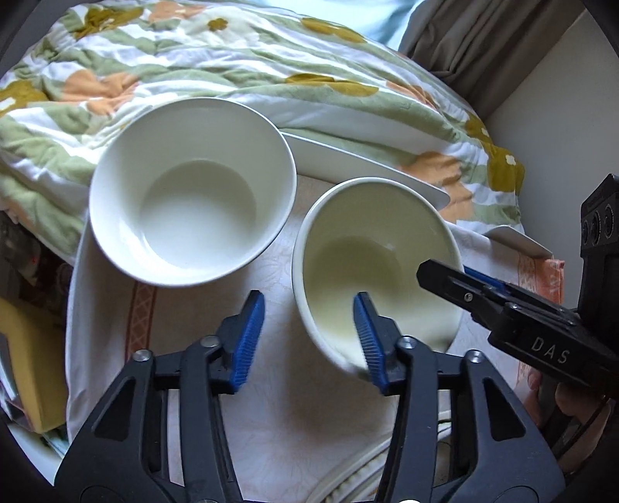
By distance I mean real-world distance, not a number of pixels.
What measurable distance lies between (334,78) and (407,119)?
0.697ft

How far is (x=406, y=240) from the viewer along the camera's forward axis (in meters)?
0.150

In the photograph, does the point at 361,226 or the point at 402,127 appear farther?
the point at 402,127

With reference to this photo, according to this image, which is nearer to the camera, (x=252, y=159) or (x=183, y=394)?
(x=183, y=394)

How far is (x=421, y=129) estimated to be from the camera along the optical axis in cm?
47.9

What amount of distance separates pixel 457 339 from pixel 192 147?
0.269 m

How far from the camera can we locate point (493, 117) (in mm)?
870

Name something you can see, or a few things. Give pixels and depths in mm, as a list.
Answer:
- cream bowl (371, 247): 162 mm
- larger white bowl (193, 189): 146 mm
- cloth-covered table (271, 387): 123 mm

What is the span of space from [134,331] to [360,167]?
0.189 meters

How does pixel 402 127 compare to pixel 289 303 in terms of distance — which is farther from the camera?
pixel 402 127

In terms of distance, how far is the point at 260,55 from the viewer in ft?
1.568

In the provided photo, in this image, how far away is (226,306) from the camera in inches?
5.19

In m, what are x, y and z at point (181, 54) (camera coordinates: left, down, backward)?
(0.328, -0.466, -0.409)

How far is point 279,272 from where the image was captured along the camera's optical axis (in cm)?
14.9

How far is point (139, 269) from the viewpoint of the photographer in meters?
0.085

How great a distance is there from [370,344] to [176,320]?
10.8 cm

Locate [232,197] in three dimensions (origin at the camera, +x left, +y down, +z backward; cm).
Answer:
(5.2, -2.7, -15.4)

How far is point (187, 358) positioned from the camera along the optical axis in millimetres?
67
